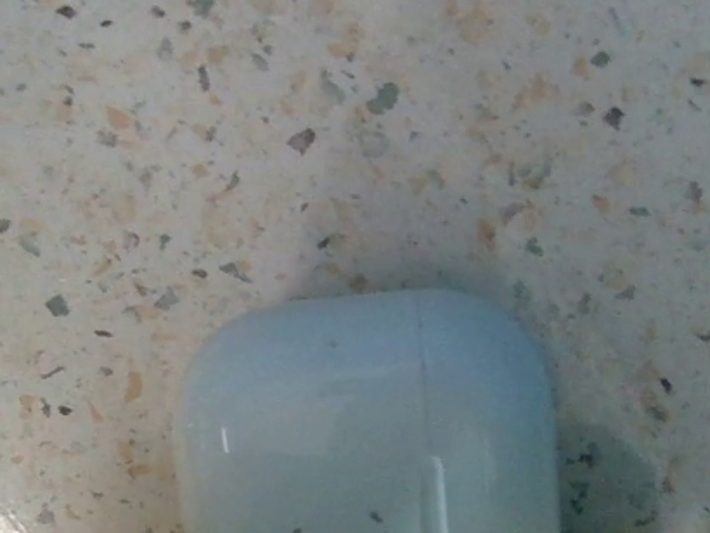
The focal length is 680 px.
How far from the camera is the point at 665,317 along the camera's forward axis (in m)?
0.089

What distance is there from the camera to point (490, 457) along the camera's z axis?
2.79 inches

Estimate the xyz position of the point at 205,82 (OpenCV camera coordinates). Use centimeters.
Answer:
(-2.0, -2.4, 9.2)

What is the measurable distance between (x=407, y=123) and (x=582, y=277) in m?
0.031

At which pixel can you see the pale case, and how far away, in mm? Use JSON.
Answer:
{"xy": [374, 464], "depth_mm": 71}

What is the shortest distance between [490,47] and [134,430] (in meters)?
0.070

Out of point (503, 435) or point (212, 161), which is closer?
point (503, 435)

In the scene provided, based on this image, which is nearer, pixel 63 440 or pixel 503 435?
pixel 503 435

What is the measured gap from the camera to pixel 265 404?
73 mm

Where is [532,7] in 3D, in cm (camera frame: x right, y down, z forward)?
(2.3, -3.3, 9.0)

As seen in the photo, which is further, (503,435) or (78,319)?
(78,319)

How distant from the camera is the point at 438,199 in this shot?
3.55 inches

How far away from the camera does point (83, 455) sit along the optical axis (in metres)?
0.092

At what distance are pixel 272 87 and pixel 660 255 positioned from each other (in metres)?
0.055

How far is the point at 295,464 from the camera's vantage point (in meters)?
0.072

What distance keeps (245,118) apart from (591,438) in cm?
6.3

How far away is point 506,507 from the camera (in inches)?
2.80

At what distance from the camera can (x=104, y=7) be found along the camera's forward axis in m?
0.092
